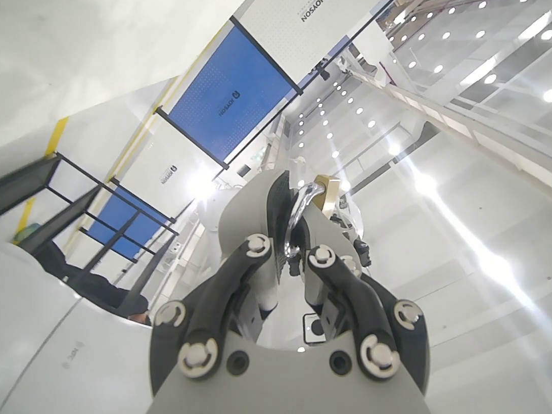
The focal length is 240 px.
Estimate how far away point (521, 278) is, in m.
5.91
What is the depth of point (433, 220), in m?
7.80
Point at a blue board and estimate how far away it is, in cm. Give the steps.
Pixel: (237, 87)
Endpoints: (200, 71), (258, 122)
Apparent span = √((258 − 200)² + (122 − 71)²) = 77 px
True span ≈ 97.9 cm
Distance = focal length × true span ÷ apparent span = 240 × 97.9 ÷ 77 = 305.1 cm
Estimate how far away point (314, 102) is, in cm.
1175.8
